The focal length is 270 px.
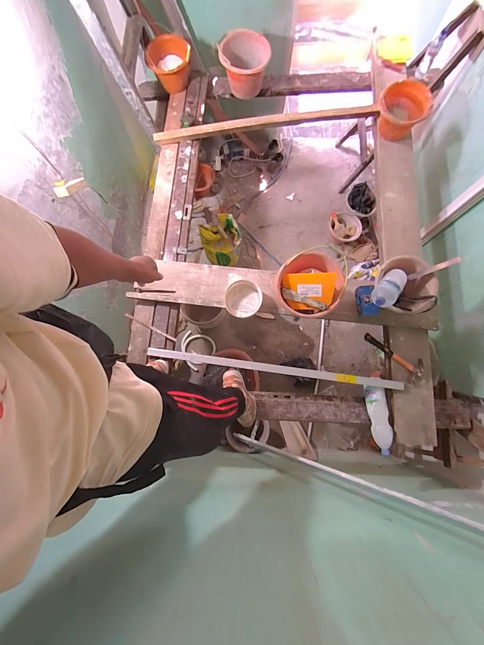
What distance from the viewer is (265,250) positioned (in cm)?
225.2

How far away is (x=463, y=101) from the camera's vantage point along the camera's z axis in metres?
1.524

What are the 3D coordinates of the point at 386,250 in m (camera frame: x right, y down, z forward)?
(0.748, -0.373, 1.375)

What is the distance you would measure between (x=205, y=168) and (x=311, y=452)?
220.2cm

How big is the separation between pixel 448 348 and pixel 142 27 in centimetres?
236.5

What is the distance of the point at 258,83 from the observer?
61.50 inches

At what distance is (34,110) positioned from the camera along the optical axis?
1.082m

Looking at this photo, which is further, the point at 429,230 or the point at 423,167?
the point at 423,167

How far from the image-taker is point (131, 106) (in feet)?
4.757

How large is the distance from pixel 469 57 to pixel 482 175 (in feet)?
2.407

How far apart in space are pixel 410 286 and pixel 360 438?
1214 millimetres

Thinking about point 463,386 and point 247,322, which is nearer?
point 463,386

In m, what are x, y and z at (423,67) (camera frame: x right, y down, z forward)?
(1.085, -1.521, 1.588)

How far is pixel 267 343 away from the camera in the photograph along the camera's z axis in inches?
81.21

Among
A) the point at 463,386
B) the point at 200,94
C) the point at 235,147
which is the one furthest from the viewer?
the point at 235,147

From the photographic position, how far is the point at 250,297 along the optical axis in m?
1.291

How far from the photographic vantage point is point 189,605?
1.753ft

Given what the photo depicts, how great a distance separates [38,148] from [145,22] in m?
0.942

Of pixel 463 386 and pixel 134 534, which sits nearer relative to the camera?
pixel 134 534

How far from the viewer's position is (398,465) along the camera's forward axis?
1618 mm

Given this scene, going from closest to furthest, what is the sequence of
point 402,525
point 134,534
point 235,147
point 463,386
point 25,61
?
point 134,534 < point 402,525 < point 25,61 < point 463,386 < point 235,147

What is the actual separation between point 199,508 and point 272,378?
3.893 feet

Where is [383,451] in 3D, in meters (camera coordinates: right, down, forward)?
(0.631, 0.578, 1.191)
